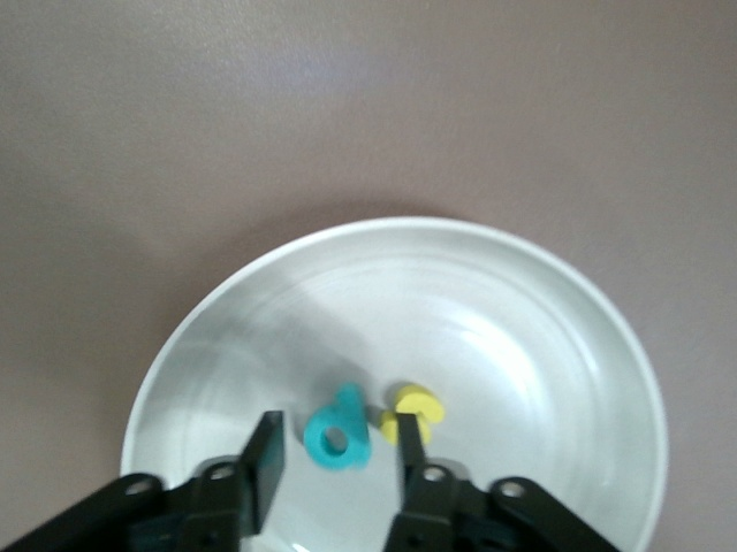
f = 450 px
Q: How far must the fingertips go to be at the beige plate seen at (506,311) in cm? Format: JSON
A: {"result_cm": 7.8}
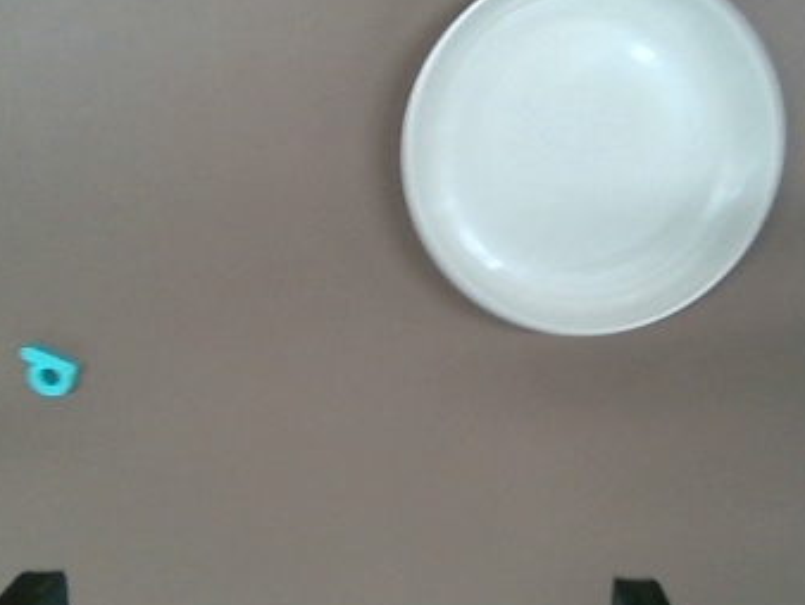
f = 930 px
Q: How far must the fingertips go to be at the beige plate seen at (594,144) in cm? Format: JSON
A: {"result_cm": 37.4}
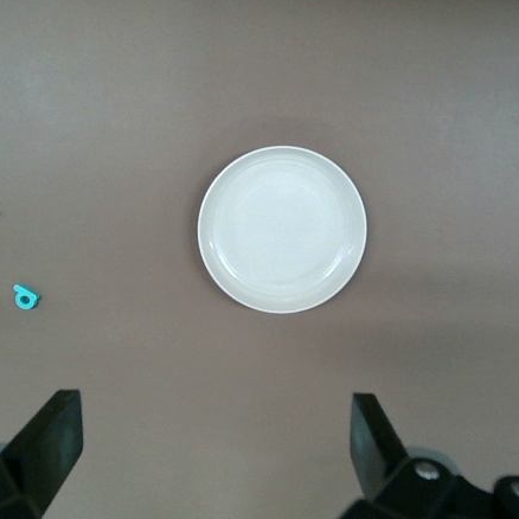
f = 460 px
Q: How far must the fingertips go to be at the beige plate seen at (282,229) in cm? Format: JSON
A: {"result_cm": 40.2}
